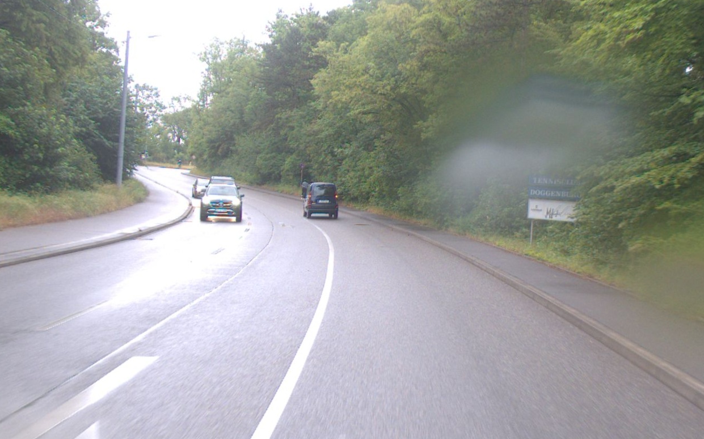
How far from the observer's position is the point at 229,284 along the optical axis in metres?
16.2

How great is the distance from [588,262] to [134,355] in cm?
1130

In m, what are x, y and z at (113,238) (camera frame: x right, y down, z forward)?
(-6.86, 0.51, 27.22)

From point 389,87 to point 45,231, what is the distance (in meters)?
17.9

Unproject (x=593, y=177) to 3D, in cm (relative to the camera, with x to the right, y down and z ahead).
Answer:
(515, -87, 1922)

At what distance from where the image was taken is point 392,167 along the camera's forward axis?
5149cm

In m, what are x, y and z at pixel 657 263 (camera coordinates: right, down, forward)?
(5.37, 0.74, 15.76)

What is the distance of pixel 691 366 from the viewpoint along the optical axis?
7741mm

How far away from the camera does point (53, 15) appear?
144 ft

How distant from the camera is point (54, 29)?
44.8 meters

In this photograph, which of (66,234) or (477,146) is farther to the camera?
(477,146)

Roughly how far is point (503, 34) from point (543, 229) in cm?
939

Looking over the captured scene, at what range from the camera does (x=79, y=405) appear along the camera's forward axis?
6820 mm

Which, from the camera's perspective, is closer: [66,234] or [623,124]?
[623,124]

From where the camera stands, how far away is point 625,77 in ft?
61.8

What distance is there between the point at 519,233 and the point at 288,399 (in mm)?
21211

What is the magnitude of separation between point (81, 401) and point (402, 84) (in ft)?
113

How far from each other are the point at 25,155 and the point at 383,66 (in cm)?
1588

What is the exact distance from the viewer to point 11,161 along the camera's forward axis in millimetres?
33393

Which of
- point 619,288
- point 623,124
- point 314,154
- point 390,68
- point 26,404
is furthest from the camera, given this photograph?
point 314,154

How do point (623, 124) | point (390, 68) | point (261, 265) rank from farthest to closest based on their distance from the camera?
point (390, 68) > point (623, 124) > point (261, 265)

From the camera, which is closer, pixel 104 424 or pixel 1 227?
pixel 104 424

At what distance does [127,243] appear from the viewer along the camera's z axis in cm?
2622
